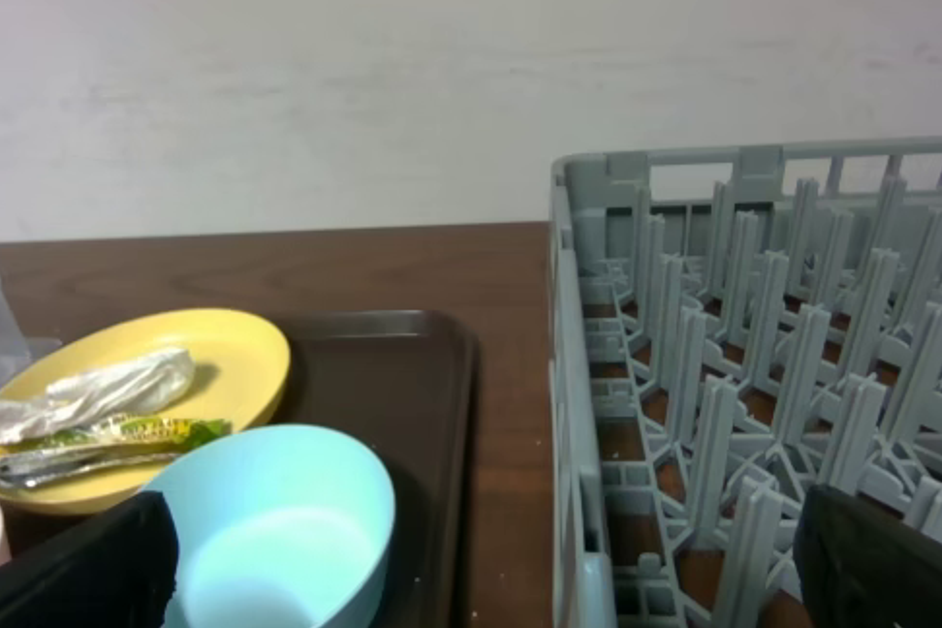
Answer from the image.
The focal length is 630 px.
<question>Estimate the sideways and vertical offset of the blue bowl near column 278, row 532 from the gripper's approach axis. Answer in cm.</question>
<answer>left: 9.2, down: 14.3</answer>
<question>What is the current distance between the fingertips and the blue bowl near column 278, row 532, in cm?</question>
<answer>22.9</answer>
